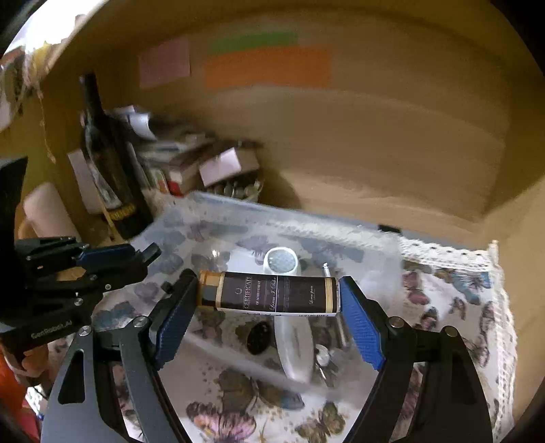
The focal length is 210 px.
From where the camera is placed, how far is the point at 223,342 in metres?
0.18

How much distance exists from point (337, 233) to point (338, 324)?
137mm

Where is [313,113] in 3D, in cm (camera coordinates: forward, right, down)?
(27.2, 6.8, -16.5)

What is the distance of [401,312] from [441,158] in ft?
0.76

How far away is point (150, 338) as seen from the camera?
0.06 m

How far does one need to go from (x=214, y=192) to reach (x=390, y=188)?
0.929 ft

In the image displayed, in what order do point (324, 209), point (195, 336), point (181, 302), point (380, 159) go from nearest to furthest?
point (181, 302) → point (195, 336) → point (380, 159) → point (324, 209)

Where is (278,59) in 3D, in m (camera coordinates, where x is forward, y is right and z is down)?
(0.233, 0.015, -0.241)

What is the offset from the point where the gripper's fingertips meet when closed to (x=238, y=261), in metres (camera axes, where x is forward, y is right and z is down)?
(0.137, -0.038, 0.009)

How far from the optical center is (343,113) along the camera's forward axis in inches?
10.05

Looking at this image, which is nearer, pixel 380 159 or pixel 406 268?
pixel 406 268

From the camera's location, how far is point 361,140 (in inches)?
10.62

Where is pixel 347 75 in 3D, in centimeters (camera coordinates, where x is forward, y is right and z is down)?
(21.7, 10.8, -20.5)

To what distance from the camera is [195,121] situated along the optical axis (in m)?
0.34

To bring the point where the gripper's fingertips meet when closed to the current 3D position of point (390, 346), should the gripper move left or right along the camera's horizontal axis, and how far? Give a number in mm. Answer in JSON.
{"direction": "right", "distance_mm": 44}

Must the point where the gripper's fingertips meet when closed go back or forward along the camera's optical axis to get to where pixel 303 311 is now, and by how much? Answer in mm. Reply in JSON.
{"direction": "back", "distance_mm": 26}

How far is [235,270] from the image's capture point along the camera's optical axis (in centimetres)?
25.6

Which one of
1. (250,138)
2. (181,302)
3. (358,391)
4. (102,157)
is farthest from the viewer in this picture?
(250,138)

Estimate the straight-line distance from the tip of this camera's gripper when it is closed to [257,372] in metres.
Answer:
0.10

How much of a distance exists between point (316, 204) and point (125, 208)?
0.32 metres

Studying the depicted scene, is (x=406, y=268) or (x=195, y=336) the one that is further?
(x=406, y=268)

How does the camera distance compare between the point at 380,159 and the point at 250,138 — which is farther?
the point at 250,138

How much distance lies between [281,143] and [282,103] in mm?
68

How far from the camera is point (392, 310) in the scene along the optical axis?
0.19 metres

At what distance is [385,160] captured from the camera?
0.891ft

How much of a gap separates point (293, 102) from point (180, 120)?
0.22m

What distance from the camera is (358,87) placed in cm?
22.2
